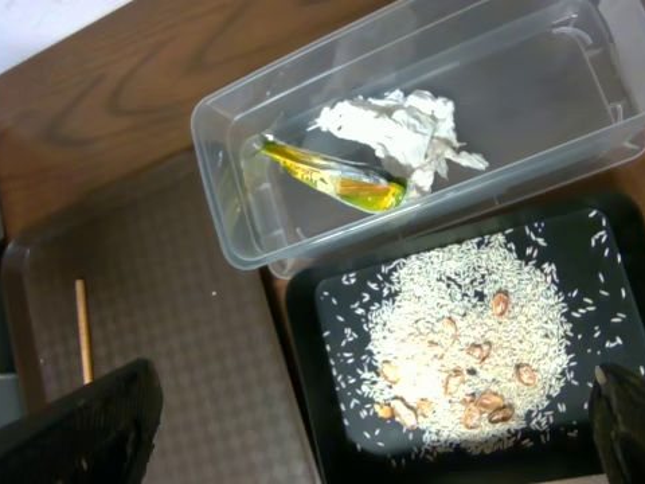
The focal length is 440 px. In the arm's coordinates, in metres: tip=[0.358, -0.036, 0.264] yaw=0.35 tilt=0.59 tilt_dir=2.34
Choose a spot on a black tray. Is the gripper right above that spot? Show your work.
Black tray: pixel (354, 459)
Spot straight below the gripper: (457, 316)
Gap right in the image: about -0.088 m
Gap up in the image: about -0.122 m
Image right, in the arm's axes = (cos(yaw), sin(yaw)) = (cos(0.35), sin(0.35)) = (0.939, 0.343)
Image up, in the arm's axes = (-sin(yaw), cos(yaw)) = (-0.343, 0.939)
Move = gap right * image right + gap up * image up = -0.088 * (0.939, 0.343) + (-0.122) * (-0.343, 0.939) = (-0.041, -0.145) m
New position = tip + move = (0.358, -0.036) + (-0.041, -0.145) = (0.317, -0.181) m
Distance to move = sqrt((-0.041)^2 + (-0.145)^2) = 0.151 m
Lined up (within 0.02 m)? 0.151 >= 0.02, so no
